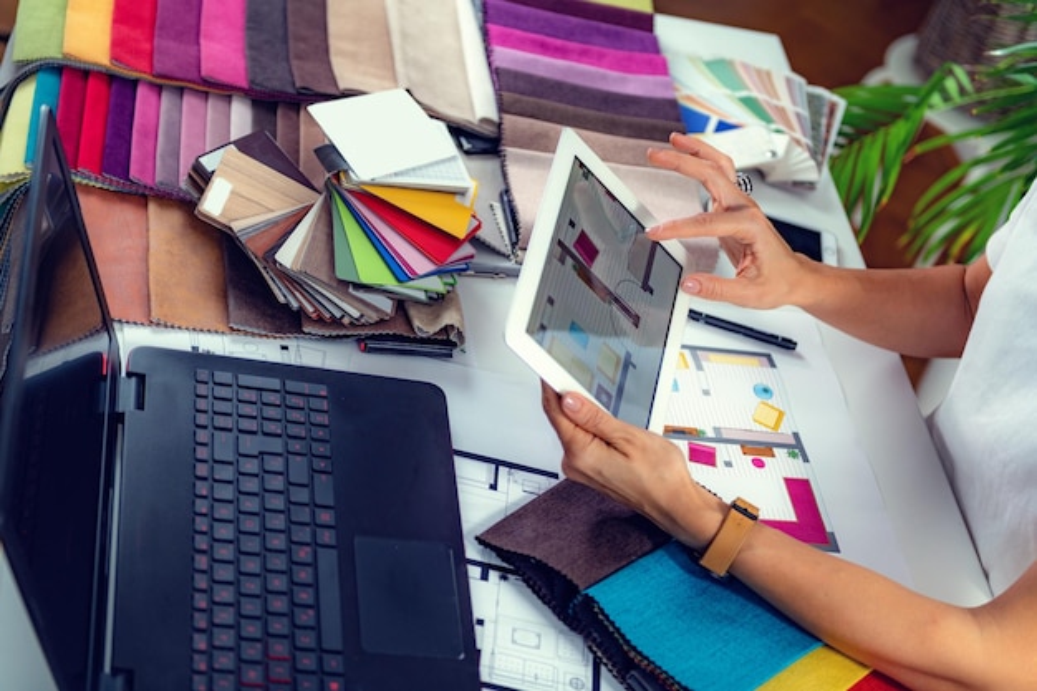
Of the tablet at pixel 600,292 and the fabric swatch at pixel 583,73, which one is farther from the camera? fabric swatch
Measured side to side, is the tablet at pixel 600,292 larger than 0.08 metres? Yes
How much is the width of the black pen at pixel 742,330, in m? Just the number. 0.01
